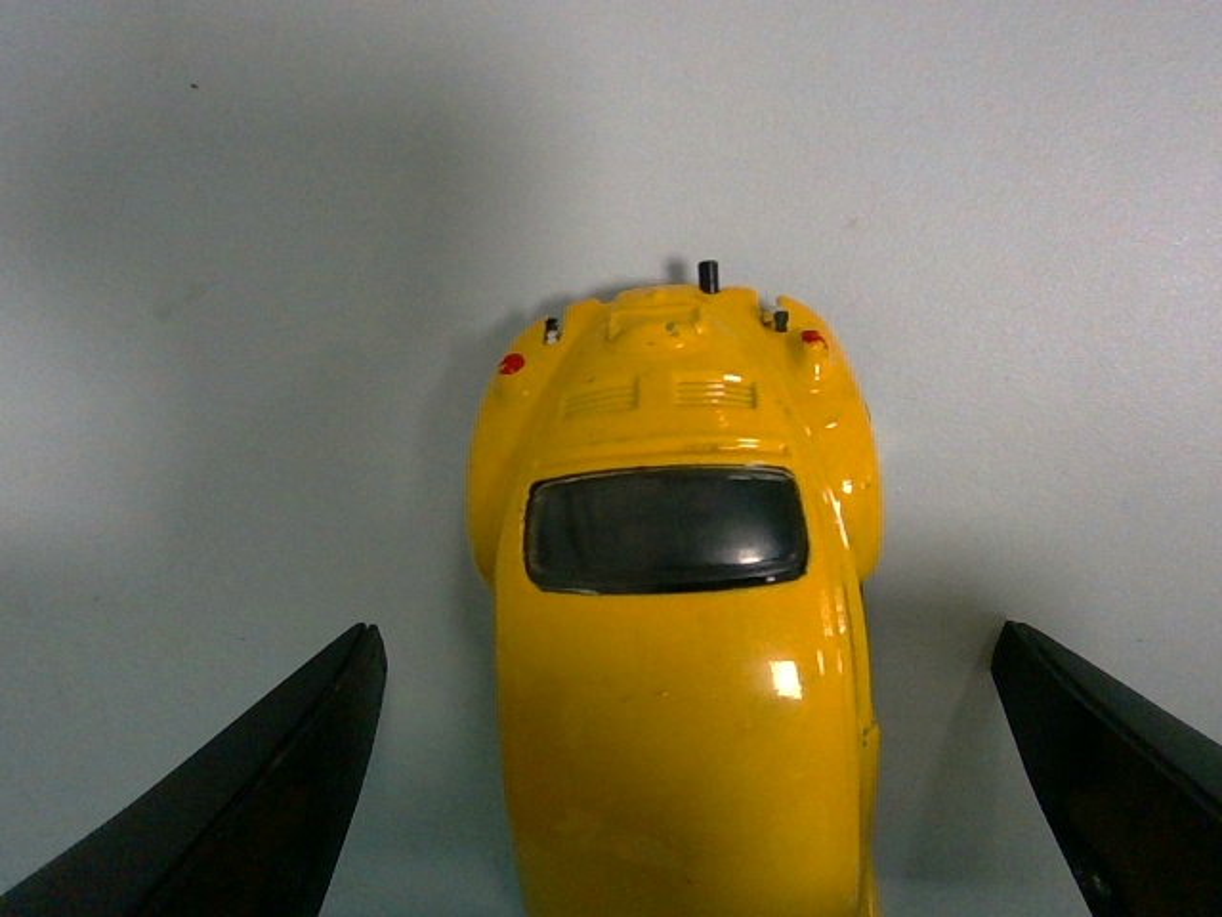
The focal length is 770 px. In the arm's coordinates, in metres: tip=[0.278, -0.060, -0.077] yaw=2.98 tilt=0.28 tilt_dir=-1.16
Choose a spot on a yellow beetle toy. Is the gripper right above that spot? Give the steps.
Yellow beetle toy: pixel (678, 652)
Where the gripper would land: (677, 630)
Offset right in the picture ≈ 0.001 m
Offset up in the picture ≈ 0.013 m (measured parallel to the ground, though from here the point appears below the landing spot)
Picture right, in the arm's axes = (cos(yaw), sin(yaw)) = (cos(2.98), sin(2.98)) = (-0.987, 0.161)
Picture up, in the arm's axes = (-sin(yaw), cos(yaw)) = (-0.161, -0.987)
Move = offset right × picture right + offset up × picture up = 0.001 × (-0.987, 0.161) + 0.013 × (-0.161, -0.987) = (-0.003, -0.013) m
Target = tip + move = (0.278, -0.060) + (-0.003, -0.013) = (0.275, -0.073) m
Length of the move = √((-0.003)² + (-0.013)²) = 0.013 m
Lined up (within 0.02 m)? 0.013 < 0.02, so yes
